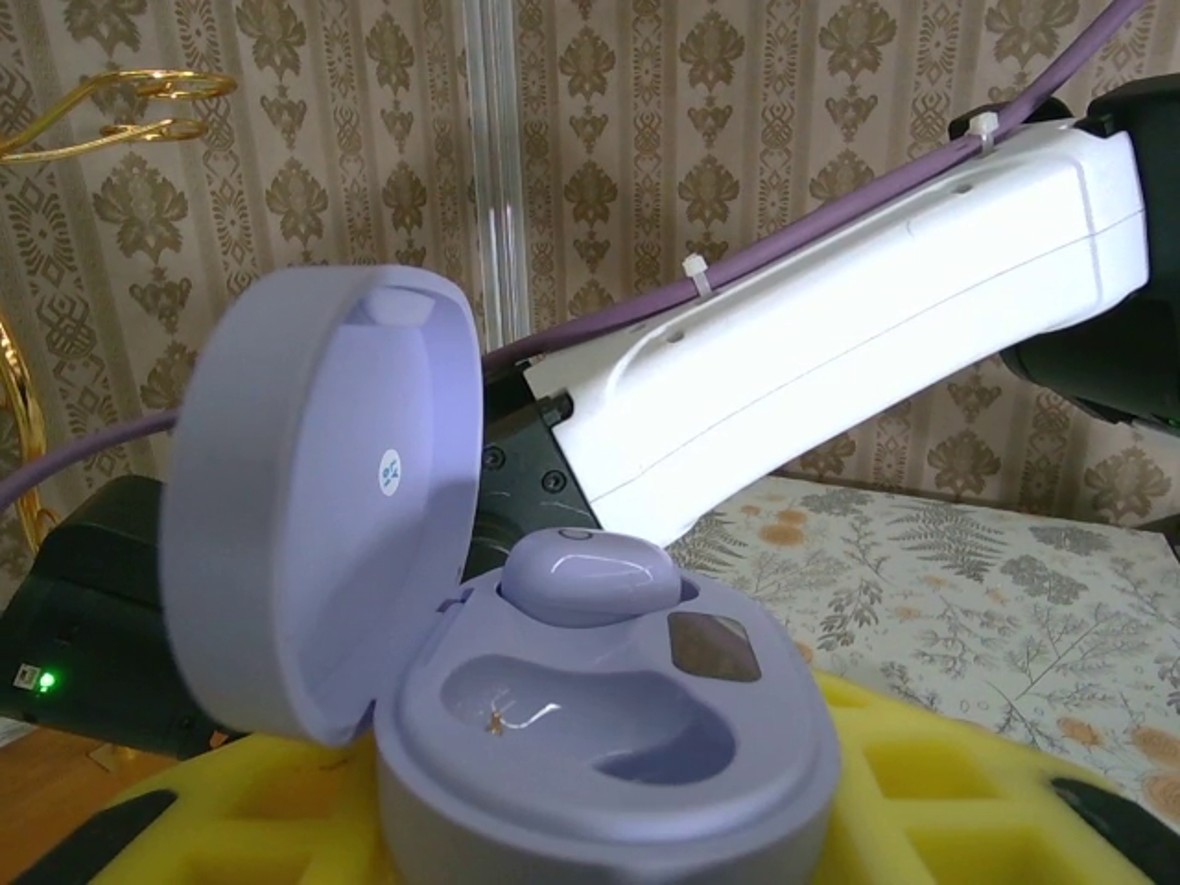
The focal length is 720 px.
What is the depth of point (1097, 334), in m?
0.24
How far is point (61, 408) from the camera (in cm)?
48.1
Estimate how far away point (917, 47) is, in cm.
64.7
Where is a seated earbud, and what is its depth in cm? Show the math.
Pixel: (587, 574)
Opposite edges: (500, 578), (681, 578)
Size in the image = 681 − 500 = 181 px
Physical size ≈ 2.1 cm
Depth = focal length × physical size ÷ size in the image = 720 × 2.1 ÷ 181 = 8.4 cm
